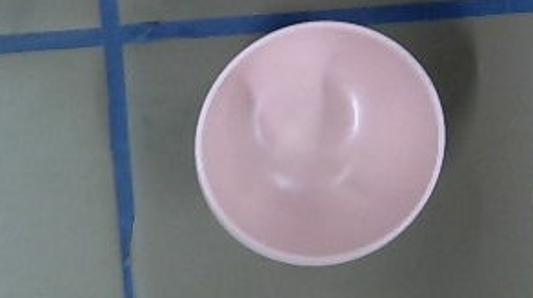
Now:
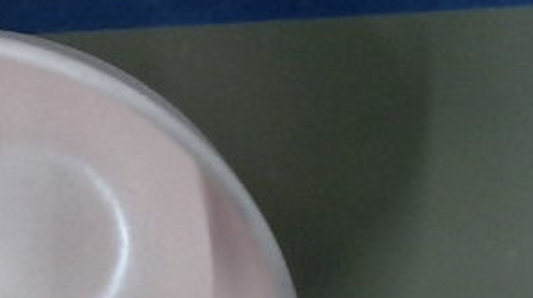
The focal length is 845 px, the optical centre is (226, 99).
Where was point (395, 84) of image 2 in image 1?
[463, 47]
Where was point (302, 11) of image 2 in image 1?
[425, 18]
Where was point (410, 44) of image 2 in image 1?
[469, 30]
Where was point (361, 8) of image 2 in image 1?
[449, 16]
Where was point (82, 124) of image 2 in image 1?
[338, 65]
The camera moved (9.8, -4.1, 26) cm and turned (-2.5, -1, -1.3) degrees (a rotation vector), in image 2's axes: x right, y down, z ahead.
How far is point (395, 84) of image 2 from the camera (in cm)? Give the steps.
In image 1: (463, 47)
Lens distortion: small
Corrected for the turn = (463, 47) rotated by (2.5, 1, 1.3) degrees = (481, 15)
Disparity in x = 481 - 395 = 86 px
Pixels from centre = 481 - 226 = 255 px
Depth = (focal length * move right - pixels from centre * move ahead) / disparity = (845 * 9.8 - 255 * 26) / 86 = (8281 - 6630) / 86 = 1651 / 86 = 19.2 cm
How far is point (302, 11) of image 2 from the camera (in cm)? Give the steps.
In image 1: (425, 18)
Lens distortion: small
Corrected for the turn = (425, 18) rotated by (2.5, 1, 1.3) degrees = (444, -15)
Disparity in x = 444 - 302 = 142 px
Pixels from centre = 444 - 226 = 218 px
Depth = (focal length * move right - pixels from centre * move ahead) / disparity = (845 * 9.8 - 218 * 26) / 142 = (8281 - 5668) / 142 = 2613 / 142 = 18.4 cm
